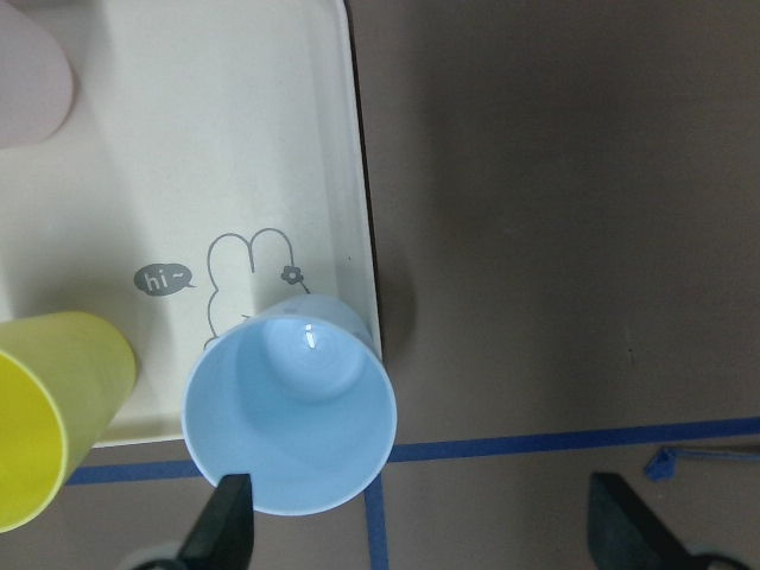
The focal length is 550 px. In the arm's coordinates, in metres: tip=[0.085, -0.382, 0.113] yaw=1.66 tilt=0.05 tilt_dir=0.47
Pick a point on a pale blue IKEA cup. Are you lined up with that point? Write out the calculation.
Pale blue IKEA cup: at (291, 403)
Where the gripper would land: (404, 360)
Gap right in the picture ≈ -0.056 m
Gap up in the picture ≈ -0.015 m
Picture right, in the arm's axes = (cos(yaw), sin(yaw)) = (cos(1.66), sin(1.66)) = (-0.089, 0.996)
Picture up, in the arm's axes = (-sin(yaw), cos(yaw)) = (-0.996, -0.089)
Move = gap right × picture right + gap up × picture up = -0.056 × (-0.089, 0.996) + (-0.015) × (-0.996, -0.089) = (0.020, -0.054) m
New position = tip + move = (0.085, -0.382) + (0.020, -0.054) = (0.105, -0.436) m
Length of the move = √(0.020² + (-0.054)²) = 0.058 m
Lined up (within 0.02 m)? 0.058 ≥ 0.02, so no
